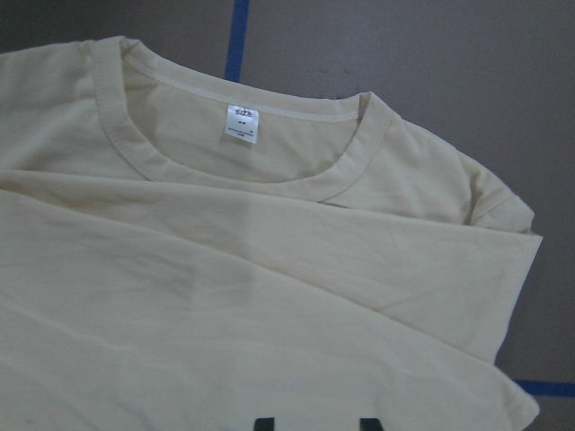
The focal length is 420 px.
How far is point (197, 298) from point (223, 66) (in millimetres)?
151

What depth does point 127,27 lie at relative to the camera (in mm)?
267

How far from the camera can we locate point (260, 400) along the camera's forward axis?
24.6 centimetres

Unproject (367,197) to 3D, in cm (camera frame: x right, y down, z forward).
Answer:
(5.4, -1.4, 28.4)

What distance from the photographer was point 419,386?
0.270m

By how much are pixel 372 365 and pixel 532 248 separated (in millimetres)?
150

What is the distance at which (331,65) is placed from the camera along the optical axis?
0.964 ft

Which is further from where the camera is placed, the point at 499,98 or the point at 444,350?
the point at 499,98

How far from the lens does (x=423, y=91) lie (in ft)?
1.007

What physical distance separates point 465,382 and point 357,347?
0.080 meters

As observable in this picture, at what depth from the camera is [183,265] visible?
9.89 inches

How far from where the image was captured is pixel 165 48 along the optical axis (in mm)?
270

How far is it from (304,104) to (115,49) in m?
0.124

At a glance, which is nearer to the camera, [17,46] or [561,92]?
[17,46]

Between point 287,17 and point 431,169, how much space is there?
147 mm

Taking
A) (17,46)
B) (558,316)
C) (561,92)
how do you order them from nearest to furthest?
(17,46), (558,316), (561,92)

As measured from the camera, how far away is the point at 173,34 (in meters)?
0.273

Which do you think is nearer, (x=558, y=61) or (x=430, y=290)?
(x=430, y=290)

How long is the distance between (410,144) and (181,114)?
0.158m

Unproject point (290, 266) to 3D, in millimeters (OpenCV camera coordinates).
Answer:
(2, 31, 265)

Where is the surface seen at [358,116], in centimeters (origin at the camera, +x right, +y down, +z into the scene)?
(4.9, -7.1, 29.2)

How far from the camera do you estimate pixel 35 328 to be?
0.751ft

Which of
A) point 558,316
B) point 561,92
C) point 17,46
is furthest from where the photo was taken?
point 561,92
